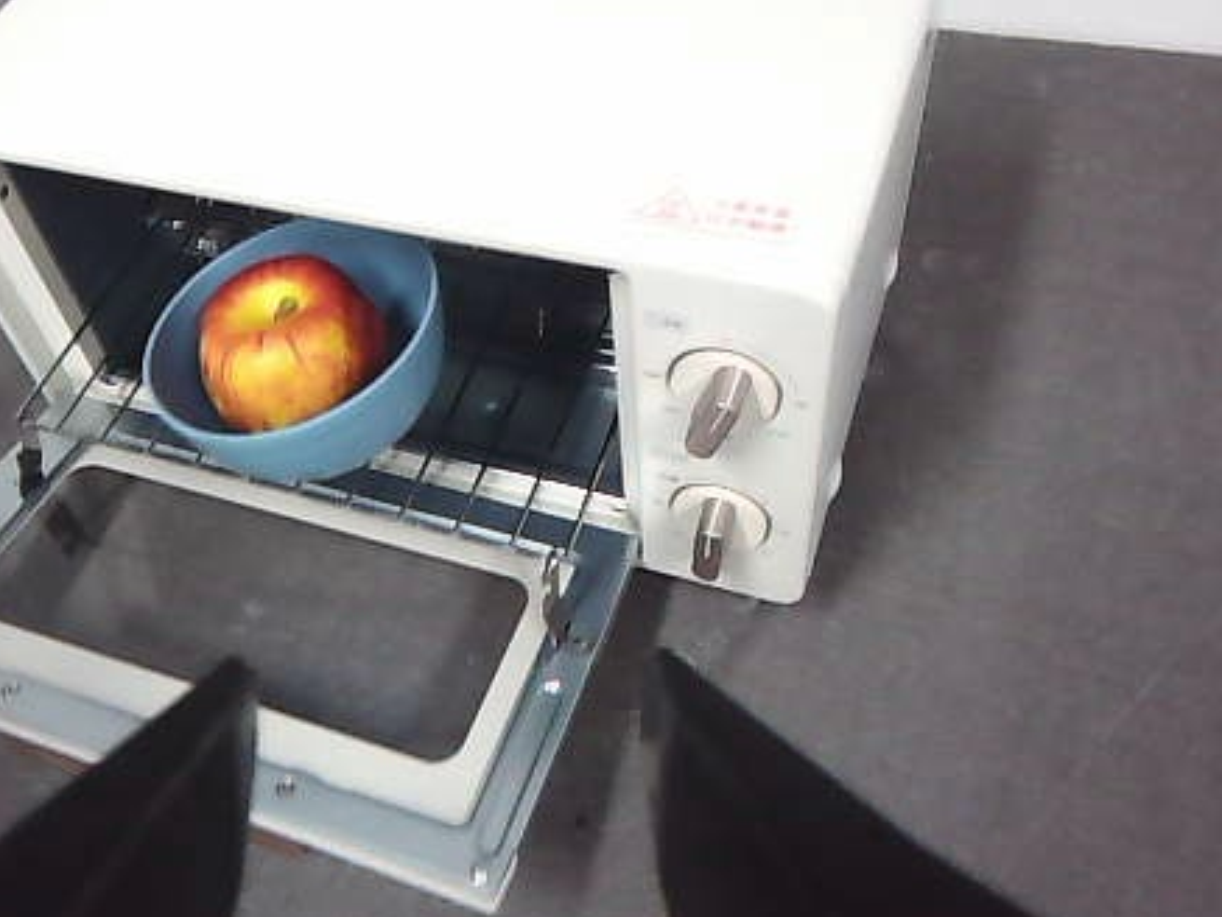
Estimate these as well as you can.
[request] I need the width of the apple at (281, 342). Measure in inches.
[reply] roughly 3 inches
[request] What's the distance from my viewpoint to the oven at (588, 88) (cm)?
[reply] The camera is 44 centimeters from the oven at (588, 88).
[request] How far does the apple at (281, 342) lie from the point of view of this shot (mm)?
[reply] Estimated at 460 millimeters.
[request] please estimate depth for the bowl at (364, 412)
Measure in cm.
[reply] About 44 centimeters from the camera.
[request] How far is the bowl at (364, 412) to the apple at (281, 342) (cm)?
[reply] I get 4 centimeters.
